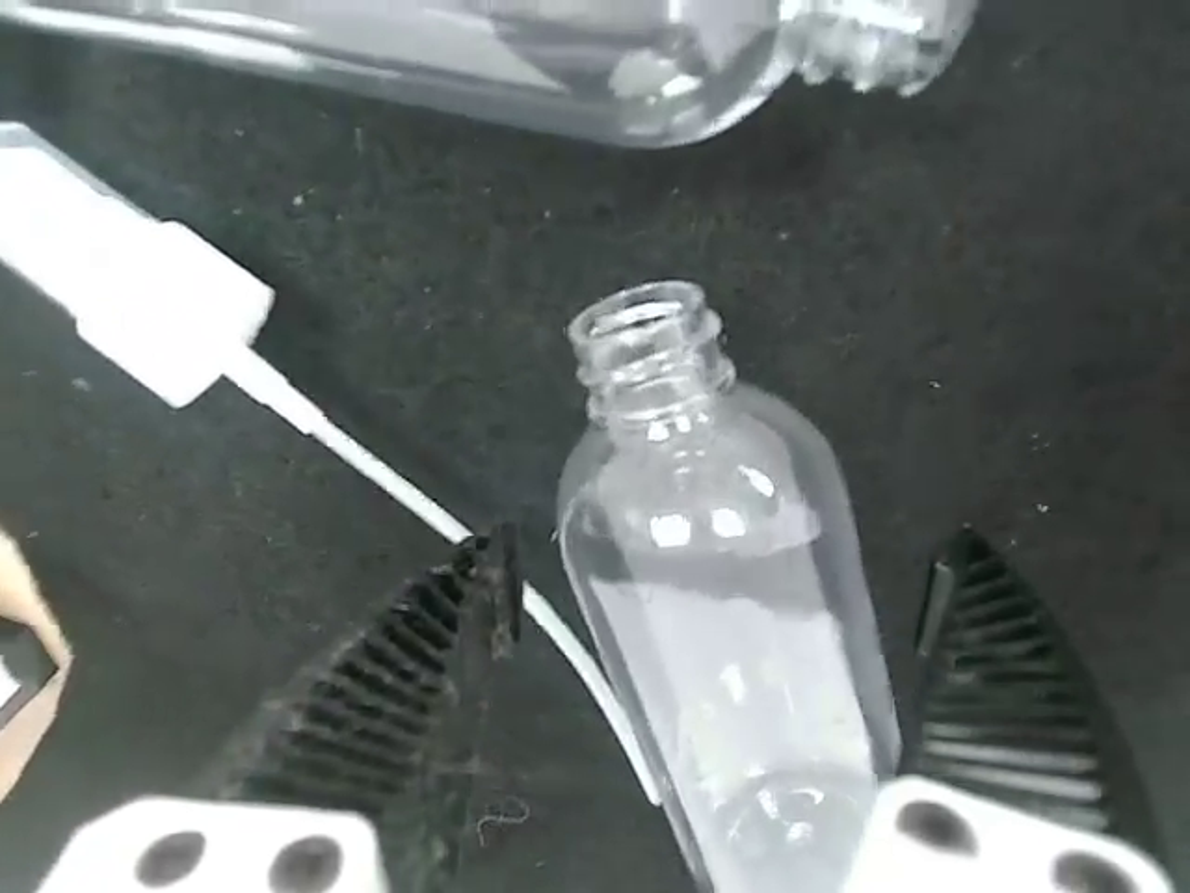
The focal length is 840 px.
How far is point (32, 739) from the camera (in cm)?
18.1
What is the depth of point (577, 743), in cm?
17.6
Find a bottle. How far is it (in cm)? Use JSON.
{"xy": [709, 538], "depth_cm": 12.3}
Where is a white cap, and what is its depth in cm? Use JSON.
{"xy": [155, 296], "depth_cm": 12.4}
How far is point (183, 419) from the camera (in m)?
0.145
